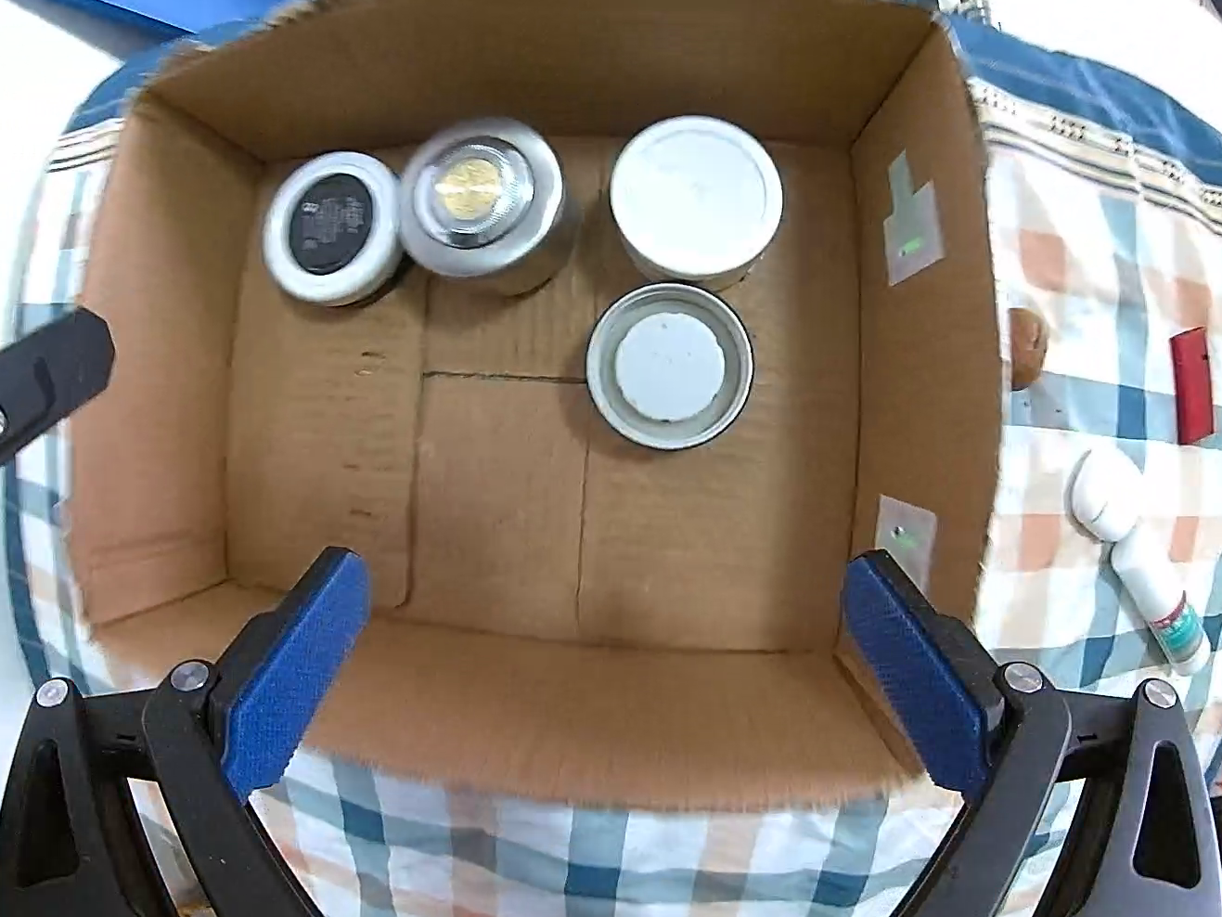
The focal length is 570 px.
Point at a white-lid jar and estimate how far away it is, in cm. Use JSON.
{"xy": [693, 187], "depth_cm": 21.6}
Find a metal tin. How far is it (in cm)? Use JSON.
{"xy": [487, 204], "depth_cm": 21.2}
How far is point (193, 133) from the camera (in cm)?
21.5
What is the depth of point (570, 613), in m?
0.254
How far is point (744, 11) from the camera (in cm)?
16.7
